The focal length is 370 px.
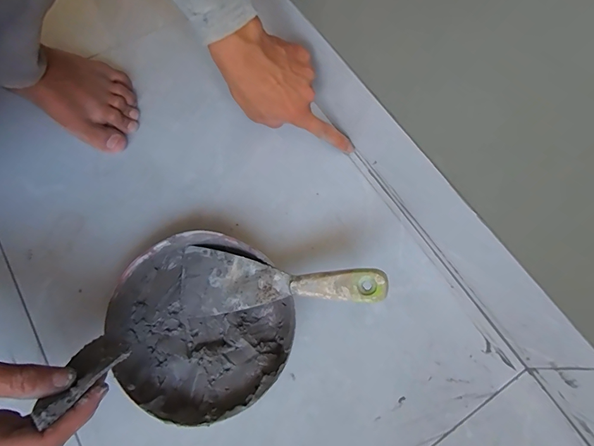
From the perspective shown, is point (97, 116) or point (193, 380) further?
point (97, 116)

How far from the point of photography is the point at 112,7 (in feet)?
1.686

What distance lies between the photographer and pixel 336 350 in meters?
0.384

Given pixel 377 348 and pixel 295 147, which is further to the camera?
pixel 295 147

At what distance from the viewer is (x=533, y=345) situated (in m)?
0.364

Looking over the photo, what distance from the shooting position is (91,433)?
0.342 meters

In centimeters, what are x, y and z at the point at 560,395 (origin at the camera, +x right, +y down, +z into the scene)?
(25.2, 16.5, 36.9)

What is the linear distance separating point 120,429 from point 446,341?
13.05 inches

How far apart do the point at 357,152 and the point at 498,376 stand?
283 mm

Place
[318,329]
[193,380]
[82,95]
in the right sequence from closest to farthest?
1. [193,380]
2. [318,329]
3. [82,95]

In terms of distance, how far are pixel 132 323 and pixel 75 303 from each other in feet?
0.214

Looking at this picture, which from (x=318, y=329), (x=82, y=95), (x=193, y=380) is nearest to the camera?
(x=193, y=380)

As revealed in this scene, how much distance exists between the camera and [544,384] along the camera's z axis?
0.379m

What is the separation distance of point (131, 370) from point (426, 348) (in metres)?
0.291

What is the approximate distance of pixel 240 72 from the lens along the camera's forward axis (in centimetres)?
37.0

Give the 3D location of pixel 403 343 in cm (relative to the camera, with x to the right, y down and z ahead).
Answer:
(11.0, 12.4, 39.0)

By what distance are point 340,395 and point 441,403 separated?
10.0 centimetres

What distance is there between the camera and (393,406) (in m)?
0.369

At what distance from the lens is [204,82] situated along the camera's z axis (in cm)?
49.1

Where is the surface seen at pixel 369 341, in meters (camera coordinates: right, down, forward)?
(0.074, 0.122, 0.389)

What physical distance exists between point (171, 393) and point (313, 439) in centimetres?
14.0

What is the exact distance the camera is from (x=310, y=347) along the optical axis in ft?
1.253

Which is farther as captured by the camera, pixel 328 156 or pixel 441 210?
pixel 328 156
